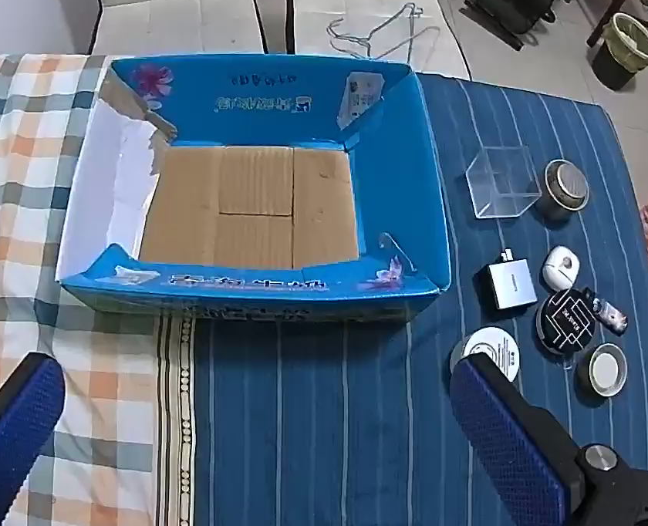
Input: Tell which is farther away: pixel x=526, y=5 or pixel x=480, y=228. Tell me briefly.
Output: Probably pixel x=526, y=5.
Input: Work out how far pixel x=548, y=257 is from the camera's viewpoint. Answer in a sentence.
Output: Its depth is about 21.1 in.
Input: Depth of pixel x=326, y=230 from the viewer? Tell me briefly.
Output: Estimated at 20.3 in.
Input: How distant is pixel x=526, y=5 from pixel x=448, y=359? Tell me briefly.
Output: About 64.3 in apart.
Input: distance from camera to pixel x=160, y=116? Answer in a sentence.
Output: The depth is 19.6 in.
